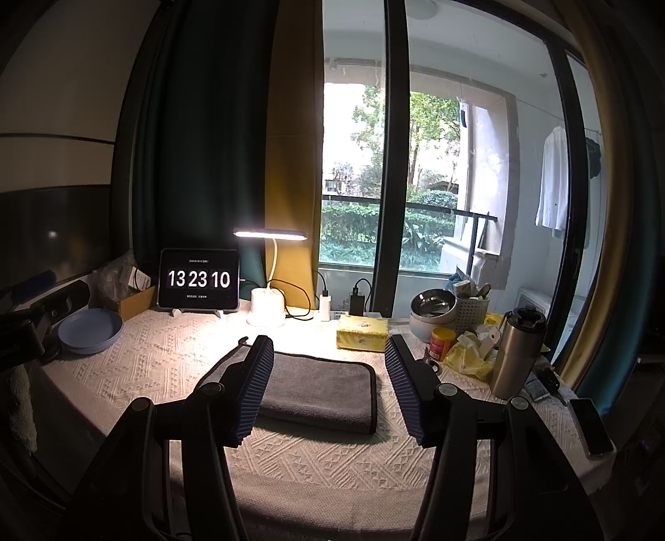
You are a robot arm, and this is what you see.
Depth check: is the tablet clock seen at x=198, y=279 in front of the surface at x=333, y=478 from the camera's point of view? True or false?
False
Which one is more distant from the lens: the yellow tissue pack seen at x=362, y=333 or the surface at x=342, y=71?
The surface at x=342, y=71
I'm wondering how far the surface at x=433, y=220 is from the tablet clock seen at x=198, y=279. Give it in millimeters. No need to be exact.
~2256mm
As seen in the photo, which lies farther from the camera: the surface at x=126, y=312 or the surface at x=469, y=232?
The surface at x=469, y=232
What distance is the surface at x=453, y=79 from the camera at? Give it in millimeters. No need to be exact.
~1652mm
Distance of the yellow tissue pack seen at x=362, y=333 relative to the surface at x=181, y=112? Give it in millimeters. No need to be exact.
~817mm
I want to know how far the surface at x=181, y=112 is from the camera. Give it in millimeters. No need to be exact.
~573mm
